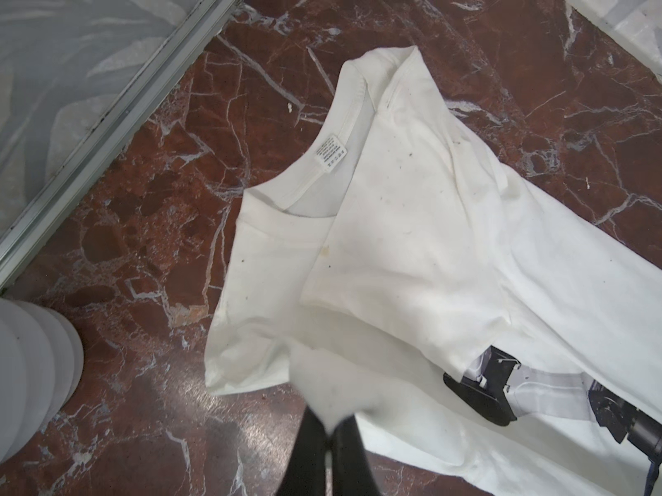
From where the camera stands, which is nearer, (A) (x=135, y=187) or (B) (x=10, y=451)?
(B) (x=10, y=451)

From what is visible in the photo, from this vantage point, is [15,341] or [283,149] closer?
[15,341]

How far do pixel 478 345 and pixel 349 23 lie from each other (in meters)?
0.330

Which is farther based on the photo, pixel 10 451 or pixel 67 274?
pixel 67 274

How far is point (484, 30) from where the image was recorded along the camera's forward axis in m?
0.304

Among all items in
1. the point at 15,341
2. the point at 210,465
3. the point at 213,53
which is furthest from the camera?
the point at 213,53

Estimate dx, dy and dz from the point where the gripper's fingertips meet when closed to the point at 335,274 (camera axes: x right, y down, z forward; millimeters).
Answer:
(6, -27, 171)

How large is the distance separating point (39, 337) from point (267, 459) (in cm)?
19.4

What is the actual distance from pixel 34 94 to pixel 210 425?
0.310m

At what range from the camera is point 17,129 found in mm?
243

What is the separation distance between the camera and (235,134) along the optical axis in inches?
10.49

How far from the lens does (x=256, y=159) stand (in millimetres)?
267

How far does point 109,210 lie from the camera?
248 mm

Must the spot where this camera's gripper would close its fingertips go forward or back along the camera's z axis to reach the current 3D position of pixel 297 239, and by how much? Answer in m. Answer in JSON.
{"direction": "forward", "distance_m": 0.165}

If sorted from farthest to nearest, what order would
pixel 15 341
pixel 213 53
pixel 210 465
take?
1. pixel 213 53
2. pixel 210 465
3. pixel 15 341

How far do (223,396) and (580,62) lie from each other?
49.5 cm

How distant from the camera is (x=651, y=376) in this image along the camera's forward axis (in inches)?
11.34

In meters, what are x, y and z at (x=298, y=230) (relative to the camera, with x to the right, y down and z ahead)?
(-0.031, -0.015, 0.260)

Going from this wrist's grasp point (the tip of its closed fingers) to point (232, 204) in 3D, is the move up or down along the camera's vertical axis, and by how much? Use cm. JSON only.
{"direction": "up", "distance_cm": 8.9}

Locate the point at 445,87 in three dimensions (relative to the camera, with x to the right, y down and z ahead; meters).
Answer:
(0.121, -0.158, 0.294)

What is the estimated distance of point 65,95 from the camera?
26.0 centimetres

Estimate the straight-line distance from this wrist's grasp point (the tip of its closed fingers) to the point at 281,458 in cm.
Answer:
20.0

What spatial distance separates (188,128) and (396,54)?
0.687 feet

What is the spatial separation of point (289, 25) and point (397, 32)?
0.113m

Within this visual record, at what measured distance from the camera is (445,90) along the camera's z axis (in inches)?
11.56

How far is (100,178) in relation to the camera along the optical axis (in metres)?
0.250

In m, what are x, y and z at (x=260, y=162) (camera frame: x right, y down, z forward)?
(-0.068, -0.077, 0.267)
